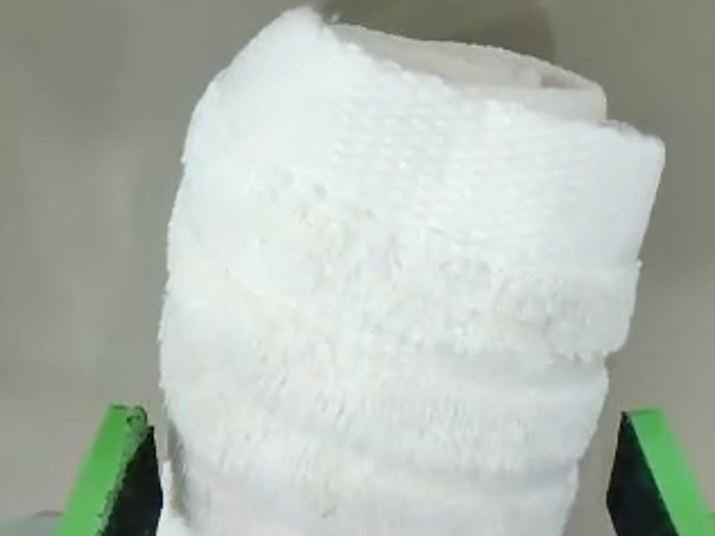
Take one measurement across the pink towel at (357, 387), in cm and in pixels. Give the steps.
Physical span ≈ 7.0 cm
Edges: (158, 346), (593, 436)
Span in the image = √((593 − 158)² + (436 − 346)²) = 444 px
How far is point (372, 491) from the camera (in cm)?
11.3
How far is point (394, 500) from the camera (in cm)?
11.3
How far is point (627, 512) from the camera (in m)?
0.126
